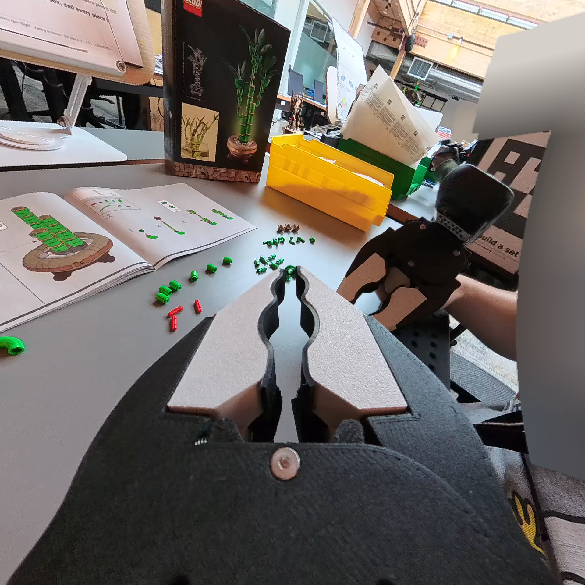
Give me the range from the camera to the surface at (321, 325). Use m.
~0.091 metres
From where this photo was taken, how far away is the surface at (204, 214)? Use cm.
~39.9 centimetres
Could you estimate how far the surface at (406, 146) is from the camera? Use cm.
~73.4 centimetres
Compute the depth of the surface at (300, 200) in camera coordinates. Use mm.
~582 millimetres
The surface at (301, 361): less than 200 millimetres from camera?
nope
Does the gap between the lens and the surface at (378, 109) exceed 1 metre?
nope
